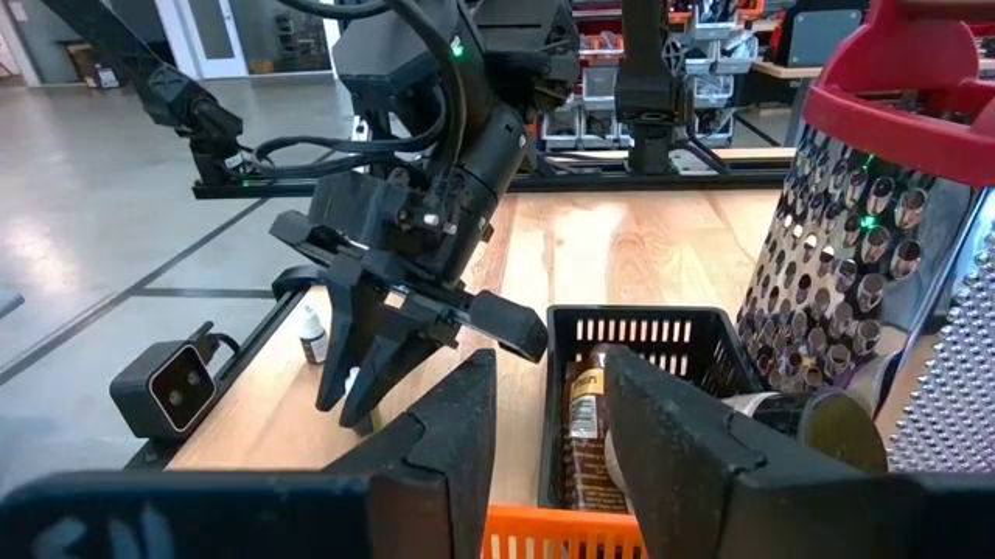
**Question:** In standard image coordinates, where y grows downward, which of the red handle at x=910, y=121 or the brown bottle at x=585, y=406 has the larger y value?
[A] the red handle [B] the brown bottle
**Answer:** B

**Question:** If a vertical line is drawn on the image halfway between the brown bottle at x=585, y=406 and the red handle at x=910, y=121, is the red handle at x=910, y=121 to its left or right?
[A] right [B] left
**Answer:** A

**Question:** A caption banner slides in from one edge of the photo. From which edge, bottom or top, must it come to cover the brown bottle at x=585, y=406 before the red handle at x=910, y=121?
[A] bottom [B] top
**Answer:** A

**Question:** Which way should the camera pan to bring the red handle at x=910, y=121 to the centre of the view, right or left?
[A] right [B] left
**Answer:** A

